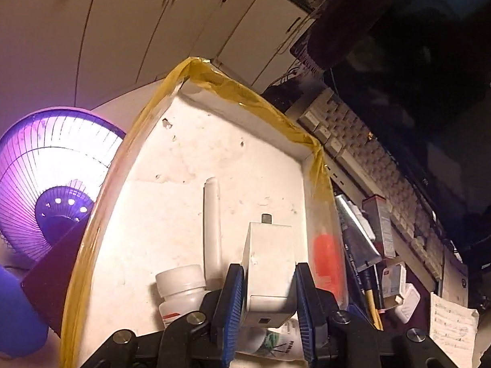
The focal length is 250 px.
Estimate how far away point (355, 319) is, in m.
0.075
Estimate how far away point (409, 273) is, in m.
0.369
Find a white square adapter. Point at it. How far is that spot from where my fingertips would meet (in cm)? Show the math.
Where the fingertips would meet: pixel (267, 272), depth ≈ 13.1 cm
White square adapter: pixel (270, 257), depth ≈ 11.5 cm
Forward = object depth − fingertip depth = 11.5 − 13.1 = -1.6 cm
Right of the fingertips ≈ 0.1 cm
Down from the fingertips ≈ -1.1 cm
Distance = √(forward² + right² + down²) = √((-1.6)² + 0.1² + (-1.1)²) = 1.9 cm
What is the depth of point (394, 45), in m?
0.281
